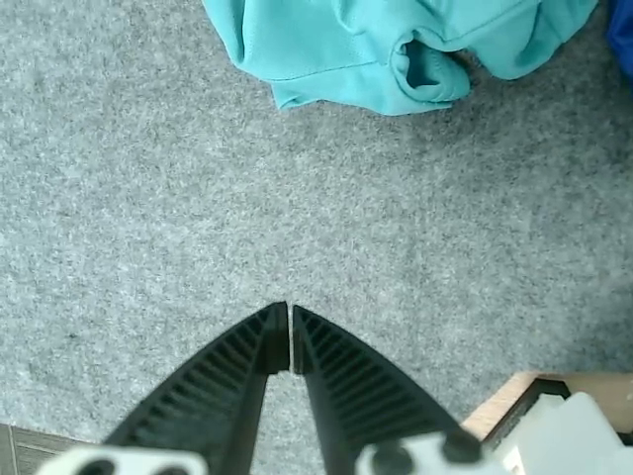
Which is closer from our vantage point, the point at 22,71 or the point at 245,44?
the point at 245,44

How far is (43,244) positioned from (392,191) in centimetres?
22.1

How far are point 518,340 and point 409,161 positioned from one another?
102 millimetres

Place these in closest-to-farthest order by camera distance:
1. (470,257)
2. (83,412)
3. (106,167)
(470,257), (106,167), (83,412)

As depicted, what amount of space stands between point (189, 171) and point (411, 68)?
0.429 ft

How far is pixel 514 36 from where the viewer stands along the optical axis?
0.588 ft

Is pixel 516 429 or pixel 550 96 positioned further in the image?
pixel 516 429

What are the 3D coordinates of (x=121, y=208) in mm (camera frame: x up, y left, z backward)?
(18, 114, -264)

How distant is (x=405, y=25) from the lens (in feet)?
0.552

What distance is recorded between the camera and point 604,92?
0.193m

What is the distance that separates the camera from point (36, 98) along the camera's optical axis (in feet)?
0.871

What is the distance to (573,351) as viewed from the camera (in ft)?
0.702

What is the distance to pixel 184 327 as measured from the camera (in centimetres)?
26.9

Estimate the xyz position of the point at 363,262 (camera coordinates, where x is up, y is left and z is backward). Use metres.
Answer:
(-0.012, -0.026, -0.234)

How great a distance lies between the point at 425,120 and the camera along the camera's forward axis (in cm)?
21.3

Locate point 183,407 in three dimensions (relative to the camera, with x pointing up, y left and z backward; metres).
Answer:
(-0.034, 0.026, -0.090)

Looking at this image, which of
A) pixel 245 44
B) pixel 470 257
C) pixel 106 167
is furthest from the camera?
pixel 106 167

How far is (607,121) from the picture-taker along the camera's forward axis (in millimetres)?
195

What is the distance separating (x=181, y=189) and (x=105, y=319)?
101 millimetres

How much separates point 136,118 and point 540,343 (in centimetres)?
24.2

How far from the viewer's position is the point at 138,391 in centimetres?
28.6

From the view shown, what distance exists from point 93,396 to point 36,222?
0.119 m
